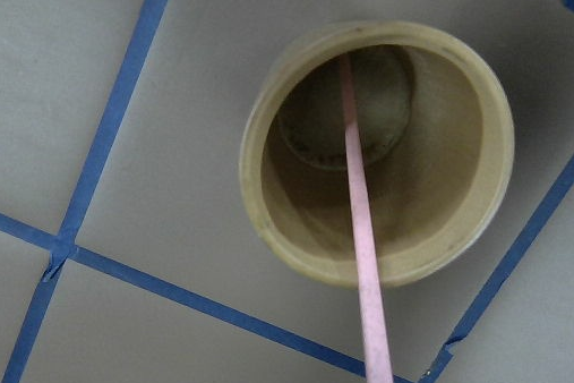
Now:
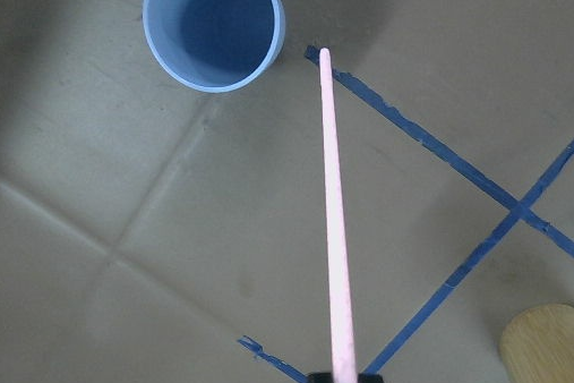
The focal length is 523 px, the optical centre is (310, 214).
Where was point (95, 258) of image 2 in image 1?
out of view
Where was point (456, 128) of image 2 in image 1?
out of view
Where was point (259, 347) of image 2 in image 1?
out of view
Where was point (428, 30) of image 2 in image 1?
out of view
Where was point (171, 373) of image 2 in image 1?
out of view
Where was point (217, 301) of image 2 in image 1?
out of view
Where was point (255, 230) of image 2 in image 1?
out of view
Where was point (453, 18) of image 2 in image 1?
out of view
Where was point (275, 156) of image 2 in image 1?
out of view
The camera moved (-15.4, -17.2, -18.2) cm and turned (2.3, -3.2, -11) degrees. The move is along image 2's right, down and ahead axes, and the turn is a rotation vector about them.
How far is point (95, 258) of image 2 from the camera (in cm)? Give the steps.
Same point in image 1: out of view, so can't triangulate
Estimated depth ≈ 46.4 cm
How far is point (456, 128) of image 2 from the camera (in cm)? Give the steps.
Same point in image 1: out of view, so can't triangulate
Estimated depth ≈ 40.2 cm
